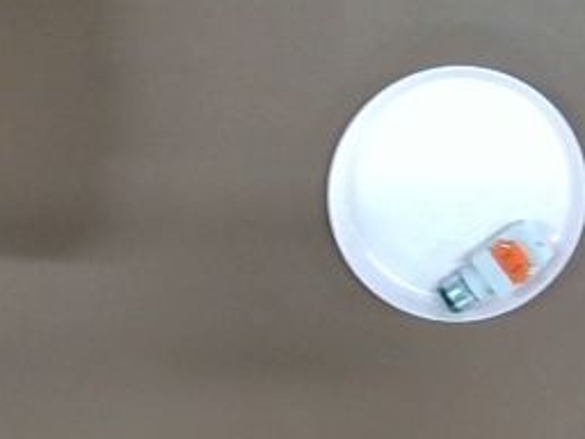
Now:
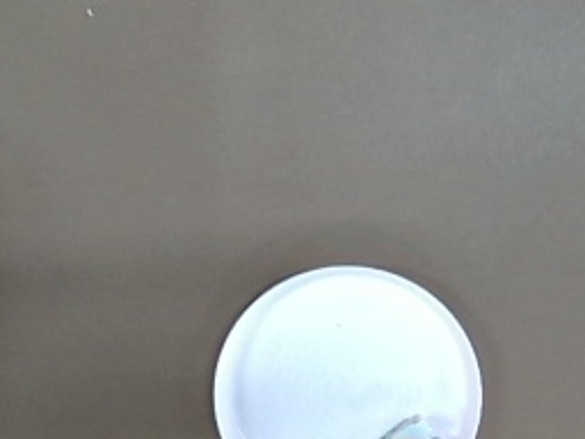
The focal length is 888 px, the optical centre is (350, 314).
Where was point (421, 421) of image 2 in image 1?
[526, 224]
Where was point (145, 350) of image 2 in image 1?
[265, 147]
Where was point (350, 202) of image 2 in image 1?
[469, 4]
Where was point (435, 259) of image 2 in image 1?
[549, 64]
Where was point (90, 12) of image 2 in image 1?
out of view
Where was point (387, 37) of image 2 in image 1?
out of view
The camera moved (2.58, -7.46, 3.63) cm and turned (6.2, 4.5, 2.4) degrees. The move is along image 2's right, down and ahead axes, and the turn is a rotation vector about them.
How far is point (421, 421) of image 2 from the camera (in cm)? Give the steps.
Same point in image 1: (526, 224)
Lens distortion: small
With the camera's turn undone = (526, 224) rotated by (-6.2, -4.5, -2.4) degrees = (452, 315)
Shift in y = 315 − 421 = -106 px
Pixels from centre = 315 − 314 = 1 px
Depth = (focal length × move down − pixels from centre × move ahead) ÷ shift = (888 × (-7.46) − 1 × 3.63) ÷ (-106) = (-6624.48 − 3.63) ÷ (-106) = -6628.11 ÷ (-106) = 62.5 cm
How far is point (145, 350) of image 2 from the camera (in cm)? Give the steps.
Same point in image 1: (265, 147)
Lens distortion: small
With the camera's turn undone = (265, 147) rotated by (-6.2, -4.5, -2.4) degrees = (191, 249)
Shift in y = 249 − 350 = -101 px
Pixels from centre = 249 − 314 = -65 px
Depth = (focal length × move down − pixels from centre × move ahead) ÷ shift = (888 × (-7.46) − (-65) × 3.63) ÷ (-101) = (-6624.48 − (-235.95)) ÷ (-101) = -6388.53 ÷ (-101) = 63.3 cm
